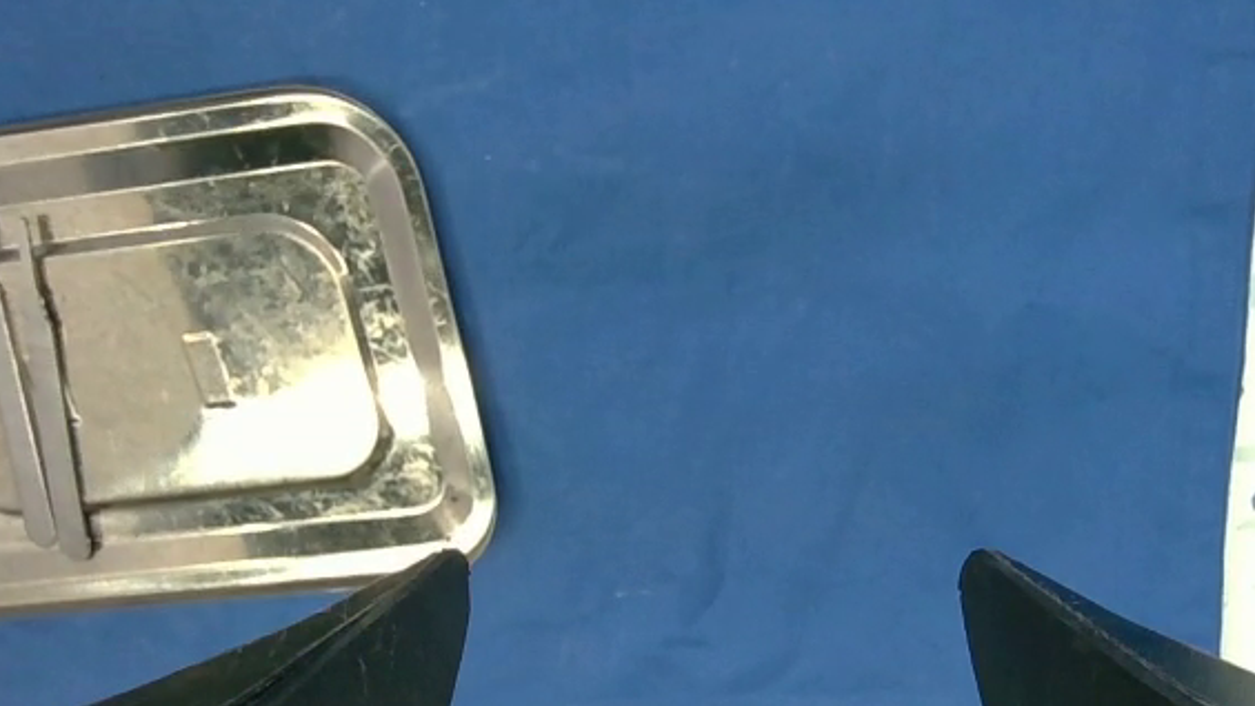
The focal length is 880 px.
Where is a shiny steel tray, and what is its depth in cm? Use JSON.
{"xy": [238, 407], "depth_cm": 30.0}
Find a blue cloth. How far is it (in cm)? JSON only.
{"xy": [845, 225], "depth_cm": 26.5}
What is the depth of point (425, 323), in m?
0.282
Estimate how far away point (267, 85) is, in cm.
25.7
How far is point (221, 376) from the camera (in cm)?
29.6
